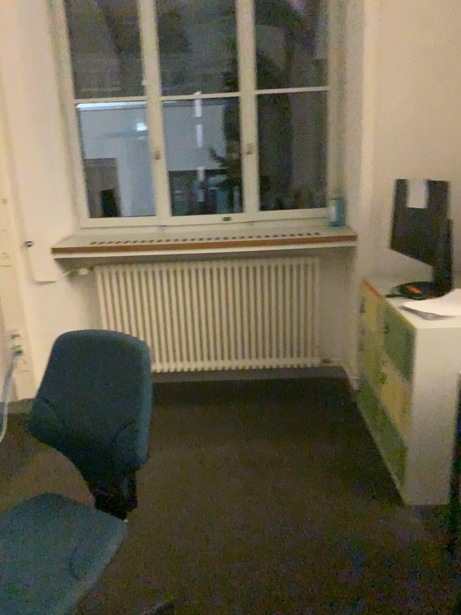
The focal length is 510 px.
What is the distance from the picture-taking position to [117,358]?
1.43 meters

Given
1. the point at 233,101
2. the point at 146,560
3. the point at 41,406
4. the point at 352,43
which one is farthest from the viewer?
the point at 233,101

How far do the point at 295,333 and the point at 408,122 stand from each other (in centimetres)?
143

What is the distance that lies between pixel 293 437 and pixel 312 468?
303 millimetres

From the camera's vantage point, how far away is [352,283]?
3.04m

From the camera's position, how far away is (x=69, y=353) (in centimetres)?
153

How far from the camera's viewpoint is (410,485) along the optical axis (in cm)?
223

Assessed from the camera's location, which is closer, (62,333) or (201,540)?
(62,333)

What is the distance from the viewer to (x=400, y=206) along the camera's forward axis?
103 inches

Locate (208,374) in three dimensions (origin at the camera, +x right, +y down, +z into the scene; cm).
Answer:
(-14, 50, 344)

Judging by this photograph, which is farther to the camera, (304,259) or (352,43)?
(304,259)

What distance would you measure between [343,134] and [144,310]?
1615mm

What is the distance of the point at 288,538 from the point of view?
203 centimetres

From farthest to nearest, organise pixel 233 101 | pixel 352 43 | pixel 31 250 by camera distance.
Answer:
pixel 233 101
pixel 31 250
pixel 352 43

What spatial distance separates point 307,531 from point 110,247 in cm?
192

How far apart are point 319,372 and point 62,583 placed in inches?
96.1

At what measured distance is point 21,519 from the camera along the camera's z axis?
1.47m

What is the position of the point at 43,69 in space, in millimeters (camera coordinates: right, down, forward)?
(-1105, -1370, 3029)

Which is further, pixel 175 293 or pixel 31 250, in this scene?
pixel 175 293

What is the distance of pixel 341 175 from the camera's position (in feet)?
10.00

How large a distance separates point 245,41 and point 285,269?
4.59 ft

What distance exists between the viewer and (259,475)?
8.01 ft

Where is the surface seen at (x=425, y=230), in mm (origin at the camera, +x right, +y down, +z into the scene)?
(880, -316, 2299)
